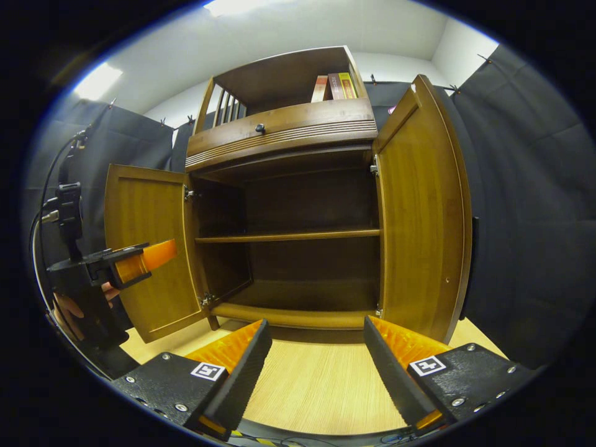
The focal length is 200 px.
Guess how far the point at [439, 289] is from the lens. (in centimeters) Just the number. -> 17.0
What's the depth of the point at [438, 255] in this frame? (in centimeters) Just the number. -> 17.8
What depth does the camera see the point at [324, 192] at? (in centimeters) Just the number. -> 85.3
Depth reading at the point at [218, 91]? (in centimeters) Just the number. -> 108.0
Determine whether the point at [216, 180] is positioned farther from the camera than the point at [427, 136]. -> Yes
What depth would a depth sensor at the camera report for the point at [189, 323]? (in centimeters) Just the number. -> 51.3
